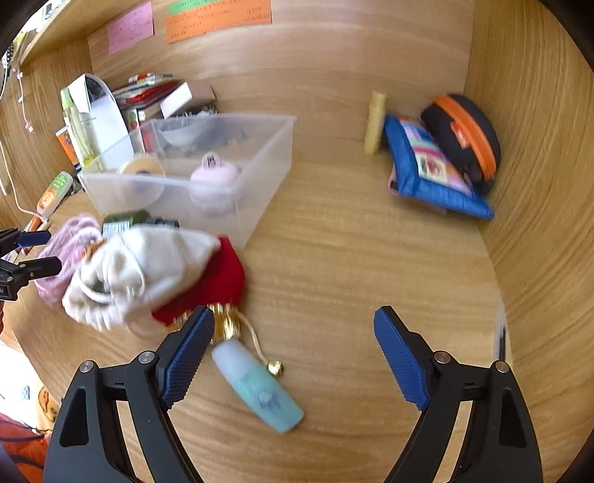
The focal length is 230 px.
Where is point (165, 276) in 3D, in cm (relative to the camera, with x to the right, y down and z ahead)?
(-7.2, 1.8, 11.2)

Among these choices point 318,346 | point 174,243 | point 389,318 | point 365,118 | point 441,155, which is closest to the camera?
point 389,318

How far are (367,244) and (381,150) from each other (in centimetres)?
22.5

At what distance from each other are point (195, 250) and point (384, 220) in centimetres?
19.2

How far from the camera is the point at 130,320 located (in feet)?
0.316

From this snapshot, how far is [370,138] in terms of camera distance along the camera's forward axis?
325mm

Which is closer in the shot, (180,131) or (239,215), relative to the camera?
(239,215)

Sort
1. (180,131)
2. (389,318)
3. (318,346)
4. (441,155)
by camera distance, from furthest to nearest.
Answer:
1. (180,131)
2. (441,155)
3. (318,346)
4. (389,318)

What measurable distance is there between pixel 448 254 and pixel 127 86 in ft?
1.906

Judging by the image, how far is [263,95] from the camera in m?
0.349

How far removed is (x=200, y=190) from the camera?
16.5 cm

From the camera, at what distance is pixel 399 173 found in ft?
0.734

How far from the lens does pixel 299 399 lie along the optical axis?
12.7 cm

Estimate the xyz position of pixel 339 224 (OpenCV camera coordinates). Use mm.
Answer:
(44, -18, 237)

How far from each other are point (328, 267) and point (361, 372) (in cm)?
9.3

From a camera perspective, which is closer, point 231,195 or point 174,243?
point 174,243

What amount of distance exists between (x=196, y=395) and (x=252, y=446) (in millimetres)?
53

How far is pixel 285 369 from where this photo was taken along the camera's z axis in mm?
142

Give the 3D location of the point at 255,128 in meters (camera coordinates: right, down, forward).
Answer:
(-0.054, -0.148, 0.278)

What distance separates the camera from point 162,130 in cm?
31.1

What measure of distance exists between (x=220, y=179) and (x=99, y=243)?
132mm

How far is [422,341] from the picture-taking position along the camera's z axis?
7.5 centimetres
